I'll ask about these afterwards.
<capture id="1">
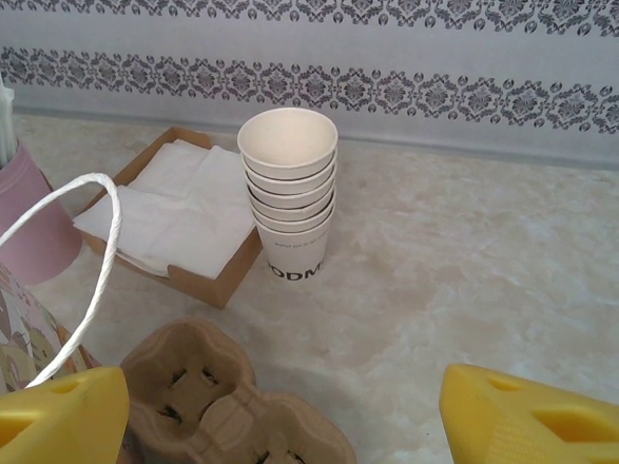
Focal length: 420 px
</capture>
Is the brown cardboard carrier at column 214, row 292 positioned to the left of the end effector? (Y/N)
Y.
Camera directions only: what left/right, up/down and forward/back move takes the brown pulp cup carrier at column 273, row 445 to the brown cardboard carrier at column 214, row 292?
Left 0.066 meters, up 0.112 meters, forward 0.103 meters.
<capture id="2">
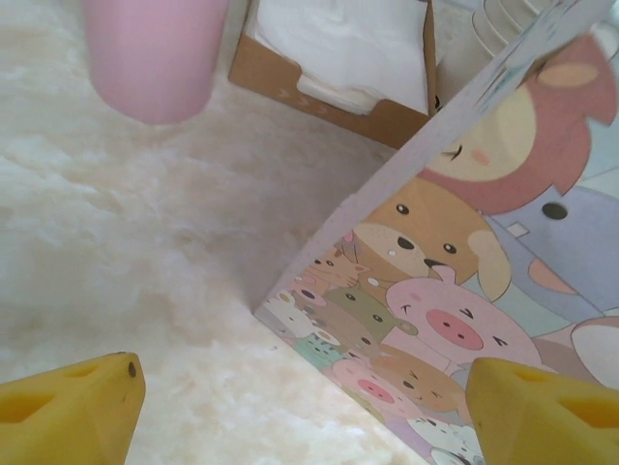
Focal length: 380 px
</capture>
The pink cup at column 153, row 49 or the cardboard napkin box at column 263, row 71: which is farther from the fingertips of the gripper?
The cardboard napkin box.
